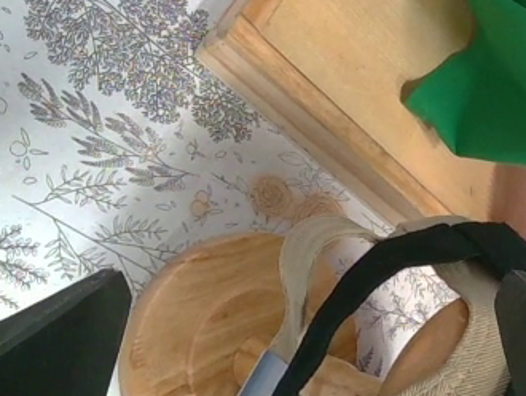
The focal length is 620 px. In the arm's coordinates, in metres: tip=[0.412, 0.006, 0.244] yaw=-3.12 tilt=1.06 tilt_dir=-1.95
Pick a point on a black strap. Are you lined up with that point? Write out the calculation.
Black strap: pixel (493, 246)
Going straight down, the gripper lands at: (78, 261)
Gap right in the picture ≈ 0.099 m
Gap up in the picture ≈ 0.009 m
Picture right, in the arm's axes = (cos(yaw), sin(yaw)) = (cos(-3.12), sin(-3.12)) = (-1.000, -0.022)
Picture up, in the arm's axes = (-sin(yaw), cos(yaw)) = (0.022, -1.000)
Move = gap right × picture right + gap up × picture up = 0.099 × (-1.000, -0.022) + 0.009 × (0.022, -1.000) = (-0.099, -0.011) m
New position = tip + move = (0.412, 0.006) + (-0.099, -0.011) = (0.313, -0.005) m
Distance to move = √((-0.099)² + (-0.011)²) = 0.100 m
Lined up (within 0.02 m)? 0.100 ≥ 0.02, so no
